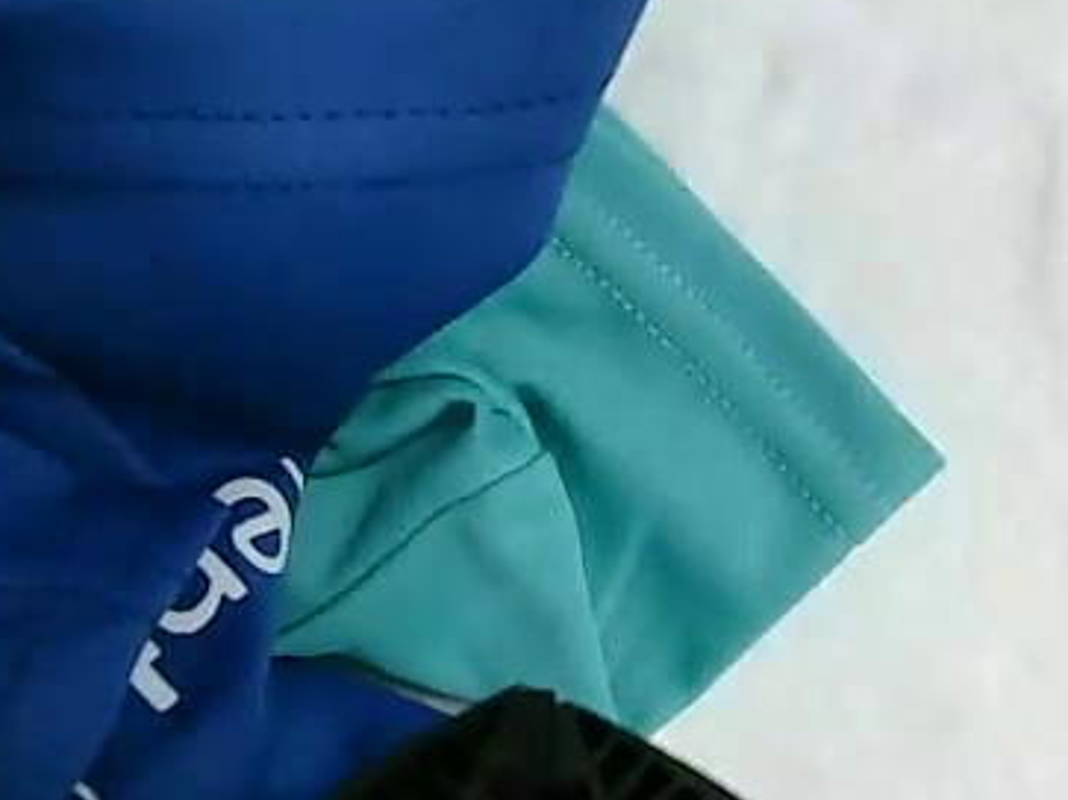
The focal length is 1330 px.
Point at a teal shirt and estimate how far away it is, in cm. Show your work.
Pixel: (669, 472)
Edges: (376, 670), (777, 285)
Size in the image = sqrt((777 - 376)^2 + (670 - 285)^2) = 556 px
Physical size ≈ 7.5 cm
Distance from the camera = focal length * physical size / size in the image = 1330 * 7.5 / 556 = 17.9 cm
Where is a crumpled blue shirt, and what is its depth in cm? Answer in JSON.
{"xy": [63, 222], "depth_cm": 12.7}
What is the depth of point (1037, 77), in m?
0.17
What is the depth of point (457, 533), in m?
0.17
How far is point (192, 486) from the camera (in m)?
0.16
